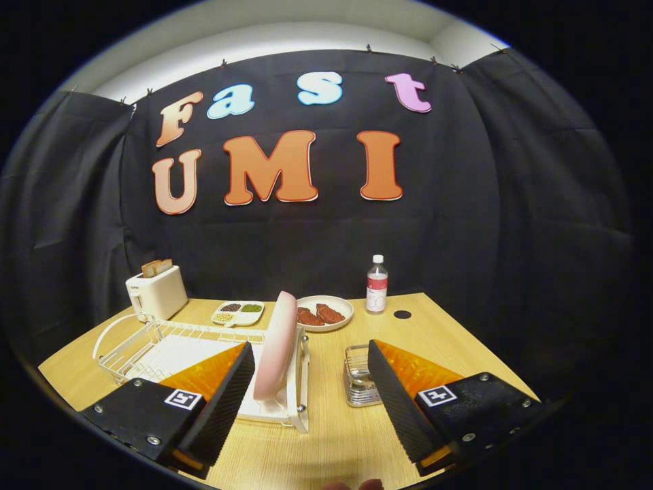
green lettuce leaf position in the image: No green lettuce leaf in this image.
farther one between the wooden table at column 445, row 340 and the point at column 393, row 291: The point at column 393, row 291.
the point at column 477, row 211 z-depth: 71 centimetres.
cream toaster pixel: column 158, row 291
depth to the point at column 277, row 123: 71 centimetres.
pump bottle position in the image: No pump bottle in this image.
